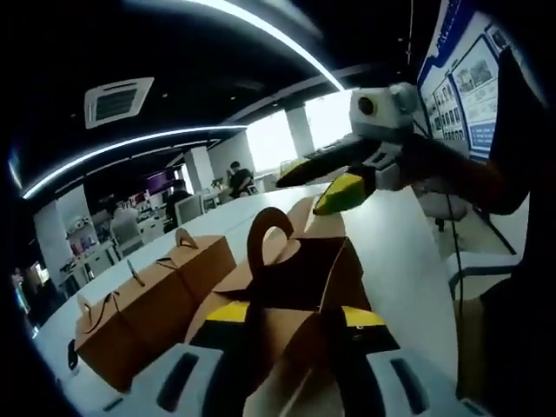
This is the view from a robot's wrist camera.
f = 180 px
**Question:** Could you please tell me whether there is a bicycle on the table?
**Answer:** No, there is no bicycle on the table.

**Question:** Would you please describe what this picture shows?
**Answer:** A wrist-camera view shows a gripper at a brown cardboard box with a handle on a white table, with other brown boxes beside it, another robot gripper nearby, and an office with people in the background.

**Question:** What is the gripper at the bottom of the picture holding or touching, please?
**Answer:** A brown cardboard box

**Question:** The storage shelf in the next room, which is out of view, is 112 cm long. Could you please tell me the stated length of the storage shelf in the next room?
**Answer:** The storage shelf is stated to be 112 cm long.

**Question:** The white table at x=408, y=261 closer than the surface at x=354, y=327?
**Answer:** No.

